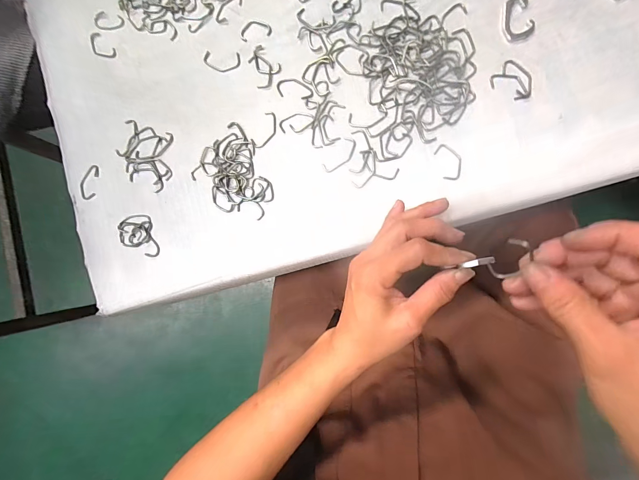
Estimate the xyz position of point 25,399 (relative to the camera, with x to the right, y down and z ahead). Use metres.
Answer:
(-1.002, 0.544, 1.101)

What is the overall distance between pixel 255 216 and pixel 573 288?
0.852 ft

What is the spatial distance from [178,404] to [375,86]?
143.0 cm

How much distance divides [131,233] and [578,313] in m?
0.383

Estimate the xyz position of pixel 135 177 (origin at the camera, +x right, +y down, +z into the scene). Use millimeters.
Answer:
(-199, -68, 348)

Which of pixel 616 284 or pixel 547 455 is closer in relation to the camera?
pixel 616 284

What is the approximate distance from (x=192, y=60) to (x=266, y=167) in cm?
14.4

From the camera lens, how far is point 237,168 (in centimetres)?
33.3

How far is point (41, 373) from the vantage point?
41.16 inches

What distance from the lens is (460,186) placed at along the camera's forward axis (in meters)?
0.302

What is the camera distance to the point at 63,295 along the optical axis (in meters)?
0.965

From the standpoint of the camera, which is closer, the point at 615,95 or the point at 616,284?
the point at 616,284

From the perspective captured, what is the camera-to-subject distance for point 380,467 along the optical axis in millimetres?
287

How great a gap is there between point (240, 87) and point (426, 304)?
0.281 m

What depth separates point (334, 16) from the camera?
32.2 centimetres

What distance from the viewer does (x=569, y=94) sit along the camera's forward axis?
291 mm

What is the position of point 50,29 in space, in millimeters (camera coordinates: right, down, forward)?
(-295, -231, 355)

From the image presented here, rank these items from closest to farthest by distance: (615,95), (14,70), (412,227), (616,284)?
(616,284) < (412,227) < (615,95) < (14,70)

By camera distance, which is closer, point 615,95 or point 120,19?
point 615,95

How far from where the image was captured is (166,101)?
348mm

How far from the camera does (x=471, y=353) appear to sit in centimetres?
37.3

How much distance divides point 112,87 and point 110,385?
1.318 metres

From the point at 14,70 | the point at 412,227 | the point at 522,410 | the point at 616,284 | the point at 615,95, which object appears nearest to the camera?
the point at 616,284
